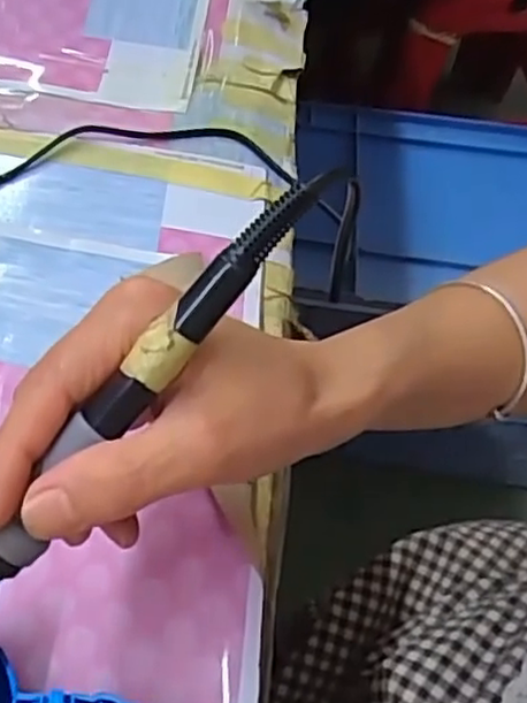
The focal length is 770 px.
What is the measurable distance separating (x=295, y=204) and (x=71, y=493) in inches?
4.11

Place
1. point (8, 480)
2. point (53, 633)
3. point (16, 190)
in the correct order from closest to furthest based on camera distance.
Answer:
point (8, 480) < point (53, 633) < point (16, 190)

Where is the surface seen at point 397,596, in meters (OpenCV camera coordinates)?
(0.077, 0.144, 0.508)

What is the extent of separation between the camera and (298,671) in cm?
47.6

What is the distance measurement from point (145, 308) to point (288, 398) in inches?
2.09

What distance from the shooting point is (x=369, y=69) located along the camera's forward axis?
4.569 feet

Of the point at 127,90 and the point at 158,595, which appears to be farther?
the point at 127,90

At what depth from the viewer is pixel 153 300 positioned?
9.54 inches

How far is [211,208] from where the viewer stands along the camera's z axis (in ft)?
1.352

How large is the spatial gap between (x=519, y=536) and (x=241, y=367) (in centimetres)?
33.3

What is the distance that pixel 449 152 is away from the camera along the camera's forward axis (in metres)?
0.962

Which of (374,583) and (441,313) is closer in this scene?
(441,313)

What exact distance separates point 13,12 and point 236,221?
8.27 inches

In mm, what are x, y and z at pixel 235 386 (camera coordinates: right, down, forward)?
(-9, 10, 239)

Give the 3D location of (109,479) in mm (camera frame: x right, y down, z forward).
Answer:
(-43, 34, 216)

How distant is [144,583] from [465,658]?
20.3cm

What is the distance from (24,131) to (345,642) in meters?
0.349

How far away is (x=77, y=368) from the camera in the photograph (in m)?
0.228

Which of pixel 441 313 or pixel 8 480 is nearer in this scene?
pixel 8 480

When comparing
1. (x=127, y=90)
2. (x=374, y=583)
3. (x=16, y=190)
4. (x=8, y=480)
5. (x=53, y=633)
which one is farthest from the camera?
(x=374, y=583)

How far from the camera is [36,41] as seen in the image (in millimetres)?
455

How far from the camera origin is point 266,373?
25.0cm

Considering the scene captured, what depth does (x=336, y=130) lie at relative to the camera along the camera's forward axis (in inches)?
37.17
